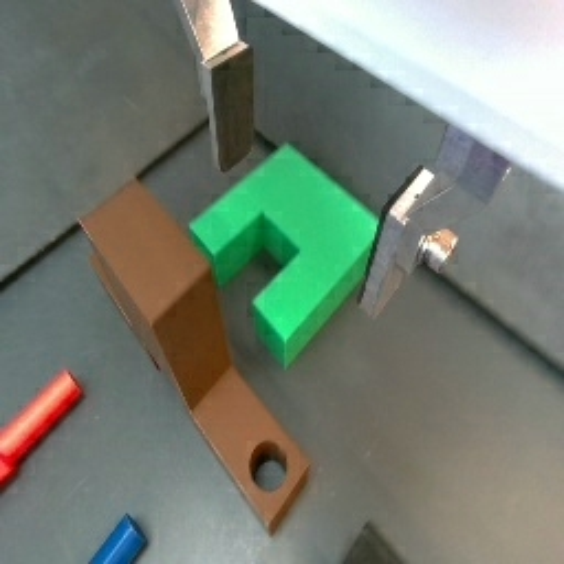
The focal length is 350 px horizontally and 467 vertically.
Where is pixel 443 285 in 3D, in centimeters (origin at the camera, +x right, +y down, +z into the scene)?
(12.7, 0.0, 25.8)

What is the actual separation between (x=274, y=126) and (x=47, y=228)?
0.672 feet

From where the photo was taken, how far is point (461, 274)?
247 millimetres

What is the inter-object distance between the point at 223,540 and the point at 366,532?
3.13 inches

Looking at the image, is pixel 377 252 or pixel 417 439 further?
pixel 417 439

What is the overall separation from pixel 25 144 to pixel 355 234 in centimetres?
25.6

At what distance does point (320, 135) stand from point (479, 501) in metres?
0.231

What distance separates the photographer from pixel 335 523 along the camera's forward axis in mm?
189

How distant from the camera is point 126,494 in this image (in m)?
0.198

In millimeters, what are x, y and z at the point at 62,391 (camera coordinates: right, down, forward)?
(-130, 49, 210)

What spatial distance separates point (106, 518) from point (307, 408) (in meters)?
0.125

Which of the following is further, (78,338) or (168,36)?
(168,36)

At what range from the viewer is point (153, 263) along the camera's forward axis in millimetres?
144

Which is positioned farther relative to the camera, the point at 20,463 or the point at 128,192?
the point at 20,463

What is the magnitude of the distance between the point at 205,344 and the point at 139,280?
1.65 inches

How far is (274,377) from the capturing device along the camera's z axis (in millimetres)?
228

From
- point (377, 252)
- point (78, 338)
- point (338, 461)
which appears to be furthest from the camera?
point (78, 338)

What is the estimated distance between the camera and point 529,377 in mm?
224

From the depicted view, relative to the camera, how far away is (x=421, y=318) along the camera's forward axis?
0.246 m

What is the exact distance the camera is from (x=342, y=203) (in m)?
0.257

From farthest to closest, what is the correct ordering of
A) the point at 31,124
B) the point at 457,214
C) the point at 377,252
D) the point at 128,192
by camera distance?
1. the point at 31,124
2. the point at 128,192
3. the point at 377,252
4. the point at 457,214

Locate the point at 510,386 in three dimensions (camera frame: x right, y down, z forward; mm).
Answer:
(152, 50, 222)

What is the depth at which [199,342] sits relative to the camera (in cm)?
16.3
